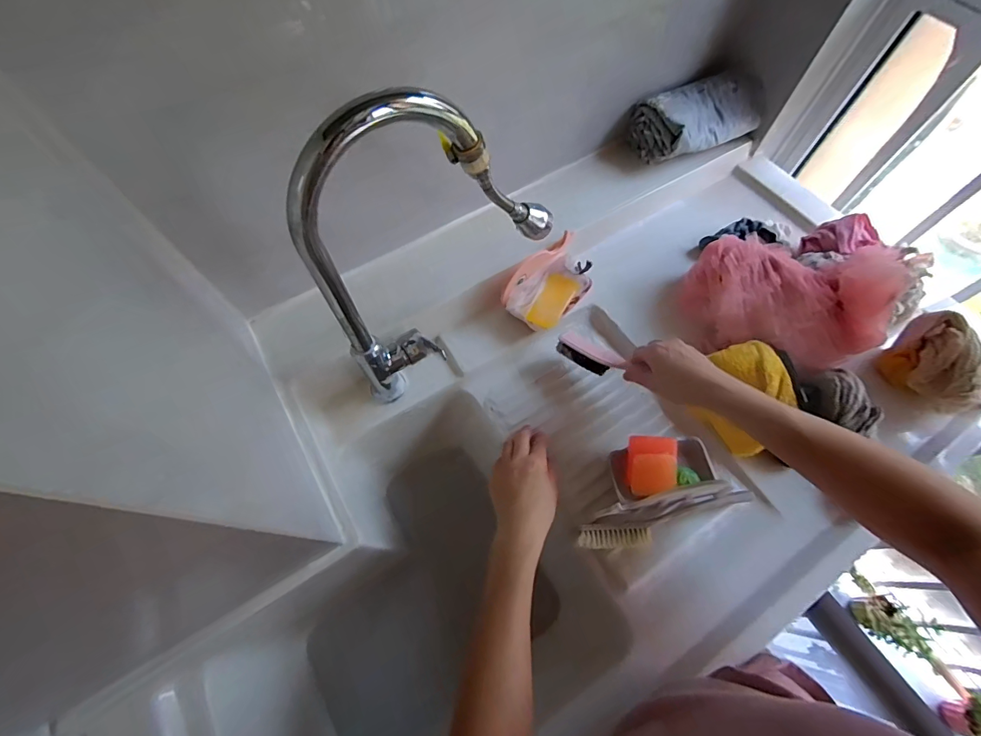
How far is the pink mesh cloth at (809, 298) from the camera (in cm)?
58.3
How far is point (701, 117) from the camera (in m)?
0.68
